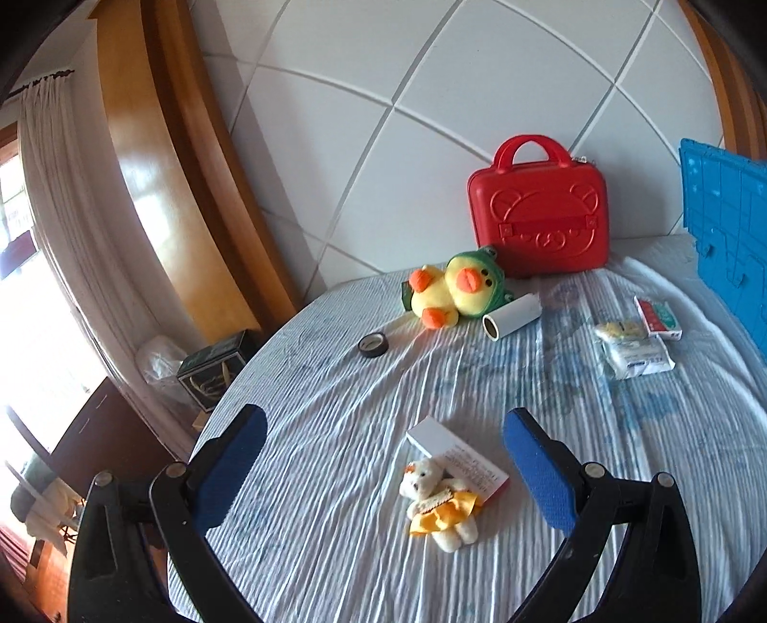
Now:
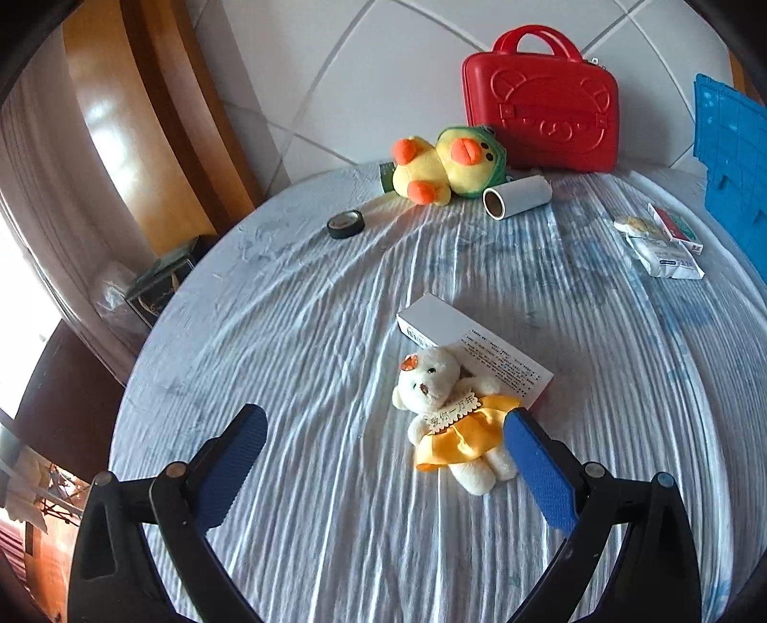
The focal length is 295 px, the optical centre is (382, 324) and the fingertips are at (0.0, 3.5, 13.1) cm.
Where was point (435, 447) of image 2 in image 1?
[422, 522]
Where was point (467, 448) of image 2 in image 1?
[441, 523]
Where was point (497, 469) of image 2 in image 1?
[462, 536]
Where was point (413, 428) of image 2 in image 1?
[410, 508]
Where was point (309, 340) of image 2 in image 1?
[345, 443]
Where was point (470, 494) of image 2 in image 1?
[444, 551]
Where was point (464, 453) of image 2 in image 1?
[439, 526]
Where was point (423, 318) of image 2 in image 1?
[423, 436]
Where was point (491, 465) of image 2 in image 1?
[458, 533]
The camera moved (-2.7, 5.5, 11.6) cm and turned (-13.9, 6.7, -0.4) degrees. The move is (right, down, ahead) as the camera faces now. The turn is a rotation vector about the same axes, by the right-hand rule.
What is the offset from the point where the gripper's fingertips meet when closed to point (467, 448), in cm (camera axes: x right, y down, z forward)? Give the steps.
Same point in image 1: (441, 523)
Lens distortion: too large to triangulate
Depth by eye ≈ 16.6 cm
Right of the camera ≈ 5.2 cm
Down from the camera ≈ 7.7 cm
Offset = (right, down, depth) − fingertips = (5.2, 7.7, 16.6) − (0.0, 3.5, 13.1) = (5.2, 4.2, 3.5) cm
Between the fingers? no
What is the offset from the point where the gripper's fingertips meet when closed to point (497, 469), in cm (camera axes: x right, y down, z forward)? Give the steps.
Same point in image 1: (462, 536)
Lens distortion: too large to triangulate
Depth by eye ≈ 16.3 cm
Right of the camera ≈ 7.4 cm
Down from the camera ≈ 9.4 cm
Offset = (right, down, depth) − fingertips = (7.4, 9.4, 16.3) − (0.0, 3.5, 13.1) = (7.4, 5.9, 3.2) cm
Between the fingers? no
